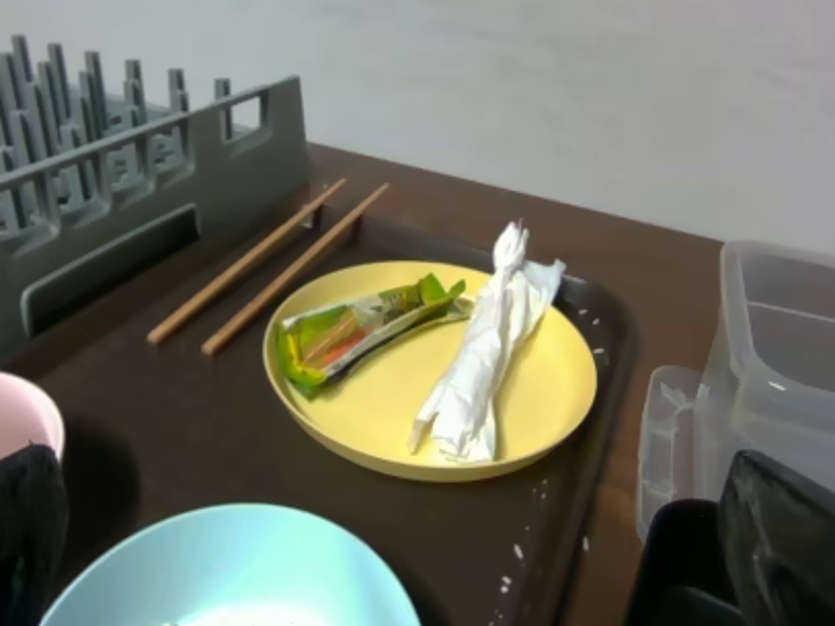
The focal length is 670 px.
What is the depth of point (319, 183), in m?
0.62
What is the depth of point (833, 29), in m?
0.47
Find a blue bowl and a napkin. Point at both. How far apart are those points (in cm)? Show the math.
Blue bowl: pixel (247, 555), depth ≈ 23.9 cm
Napkin: pixel (515, 298), depth ≈ 40.9 cm
Offset across the image ≈ 15.5 cm
Depth offset = 40.9 − 23.9 = 17.0 cm
Distance = √(offset across the image² + depth offset²) = √(15.5² + 17.0²) = 23.0 cm
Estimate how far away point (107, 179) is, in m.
0.42
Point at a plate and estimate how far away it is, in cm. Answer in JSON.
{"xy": [360, 413], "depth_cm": 34.8}
